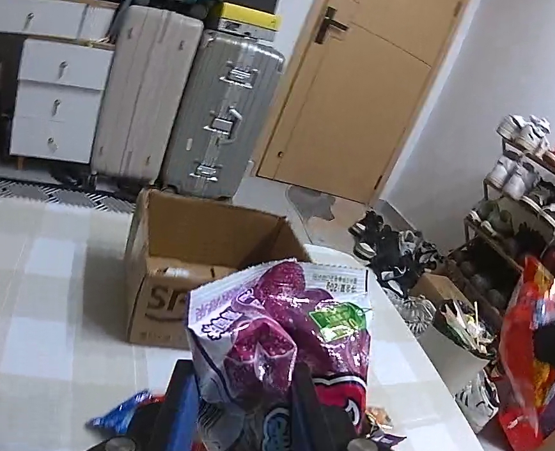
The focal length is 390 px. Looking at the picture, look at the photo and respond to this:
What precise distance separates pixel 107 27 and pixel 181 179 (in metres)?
0.770

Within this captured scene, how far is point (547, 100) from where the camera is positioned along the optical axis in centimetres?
184.5

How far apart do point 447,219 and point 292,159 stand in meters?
1.079

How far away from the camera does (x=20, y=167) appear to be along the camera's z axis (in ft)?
5.011

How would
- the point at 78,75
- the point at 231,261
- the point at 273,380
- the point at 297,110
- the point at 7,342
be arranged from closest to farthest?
the point at 273,380 → the point at 7,342 → the point at 231,261 → the point at 78,75 → the point at 297,110

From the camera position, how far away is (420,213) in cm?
266.6

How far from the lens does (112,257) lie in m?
0.542

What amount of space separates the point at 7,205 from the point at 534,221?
2134mm

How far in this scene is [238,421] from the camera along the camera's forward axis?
11.6 centimetres

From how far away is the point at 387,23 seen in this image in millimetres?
2238

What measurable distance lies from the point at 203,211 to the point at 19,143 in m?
1.393

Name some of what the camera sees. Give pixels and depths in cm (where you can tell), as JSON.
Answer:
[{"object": "checked tablecloth", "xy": [11, 319], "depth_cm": 37.2}, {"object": "red packet", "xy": [525, 363]}, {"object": "open cardboard box", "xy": [203, 274]}, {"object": "shoe rack", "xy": [554, 210], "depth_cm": 151.7}, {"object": "wooden door", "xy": [382, 38], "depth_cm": 228.7}]

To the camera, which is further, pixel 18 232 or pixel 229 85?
pixel 229 85

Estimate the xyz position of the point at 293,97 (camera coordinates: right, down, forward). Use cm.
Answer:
(10.7, -77.8, 232.2)

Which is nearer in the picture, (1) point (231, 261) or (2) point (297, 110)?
(1) point (231, 261)

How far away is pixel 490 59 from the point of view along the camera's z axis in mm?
2253

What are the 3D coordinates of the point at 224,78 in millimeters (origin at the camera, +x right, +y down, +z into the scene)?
(-212, -623, 1578)

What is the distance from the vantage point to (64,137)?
4.978ft
